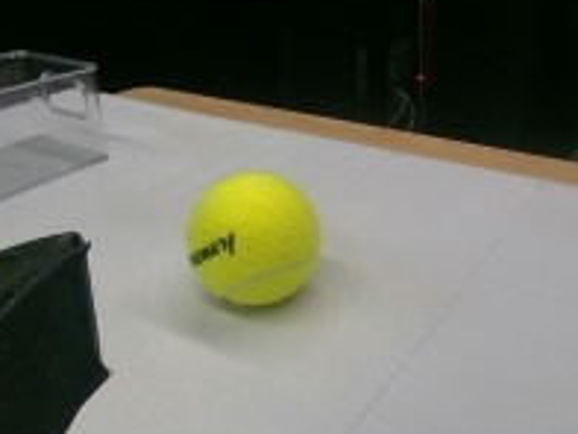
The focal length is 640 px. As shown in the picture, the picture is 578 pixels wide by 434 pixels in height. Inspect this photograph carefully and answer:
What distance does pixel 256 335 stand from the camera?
30.2 cm

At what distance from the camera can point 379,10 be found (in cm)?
183.8

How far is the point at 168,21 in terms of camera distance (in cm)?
125.0

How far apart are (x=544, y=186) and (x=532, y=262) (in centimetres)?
11.1

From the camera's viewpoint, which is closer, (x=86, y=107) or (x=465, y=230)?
(x=465, y=230)

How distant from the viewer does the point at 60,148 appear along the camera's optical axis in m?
0.49

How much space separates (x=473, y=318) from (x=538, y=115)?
58.88 inches

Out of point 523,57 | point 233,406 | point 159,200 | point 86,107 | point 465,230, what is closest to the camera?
point 233,406

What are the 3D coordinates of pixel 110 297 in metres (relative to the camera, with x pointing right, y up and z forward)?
(-0.091, -0.042, 0.339)

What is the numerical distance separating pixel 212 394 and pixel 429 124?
1.79m

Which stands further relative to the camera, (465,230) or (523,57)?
(523,57)

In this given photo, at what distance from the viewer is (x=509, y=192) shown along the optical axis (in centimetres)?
43.5

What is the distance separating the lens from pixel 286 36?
154.0 centimetres

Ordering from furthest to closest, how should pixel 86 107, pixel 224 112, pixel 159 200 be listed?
pixel 224 112
pixel 86 107
pixel 159 200

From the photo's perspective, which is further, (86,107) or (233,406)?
(86,107)

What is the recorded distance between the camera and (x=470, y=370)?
0.27m

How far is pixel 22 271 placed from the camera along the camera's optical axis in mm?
77

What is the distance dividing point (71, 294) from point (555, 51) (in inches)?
66.89

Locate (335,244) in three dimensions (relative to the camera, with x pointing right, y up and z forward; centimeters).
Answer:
(2.9, -1.7, 37.8)

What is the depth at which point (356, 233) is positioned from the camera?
1.278ft

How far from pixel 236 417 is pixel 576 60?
1.57 metres

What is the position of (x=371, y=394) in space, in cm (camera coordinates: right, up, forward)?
(3.4, -7.4, 26.1)

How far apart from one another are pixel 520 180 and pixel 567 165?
0.08 meters
